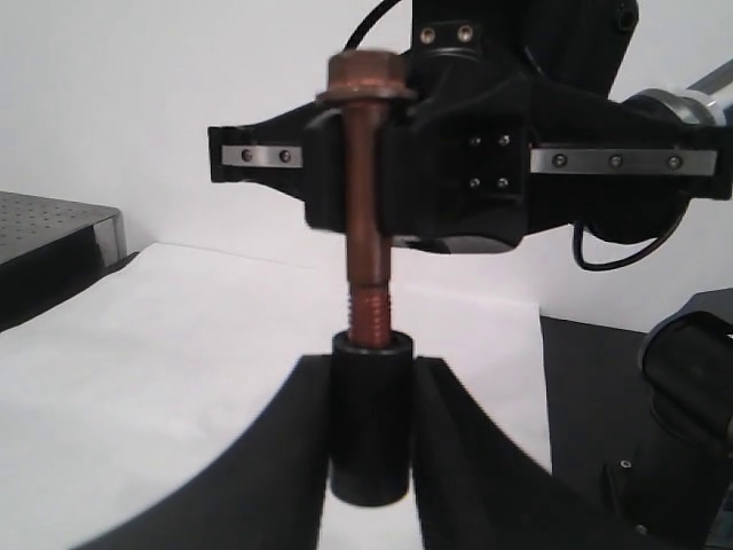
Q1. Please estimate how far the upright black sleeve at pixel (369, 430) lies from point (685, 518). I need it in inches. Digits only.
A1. 15.8

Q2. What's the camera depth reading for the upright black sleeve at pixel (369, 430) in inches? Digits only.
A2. 4.1

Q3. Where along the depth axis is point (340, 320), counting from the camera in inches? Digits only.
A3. 26.6

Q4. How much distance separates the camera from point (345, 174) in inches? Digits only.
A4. 4.4

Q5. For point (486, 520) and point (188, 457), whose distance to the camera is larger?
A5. point (188, 457)

